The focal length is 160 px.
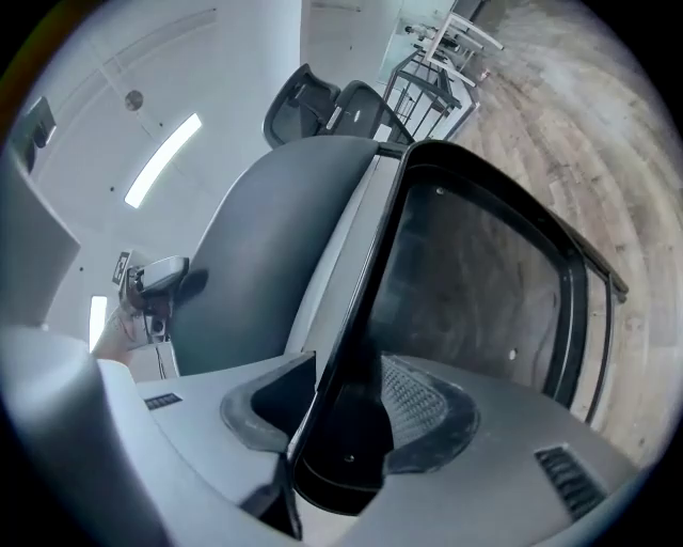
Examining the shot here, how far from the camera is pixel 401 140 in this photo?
54.1cm

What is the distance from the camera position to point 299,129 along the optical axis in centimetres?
37.4

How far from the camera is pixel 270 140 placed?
0.376 metres

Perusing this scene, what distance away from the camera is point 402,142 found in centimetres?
54.6

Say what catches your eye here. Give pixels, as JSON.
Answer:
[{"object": "seat panel", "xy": [479, 287]}, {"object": "grey-looking backrest", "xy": [267, 247]}]
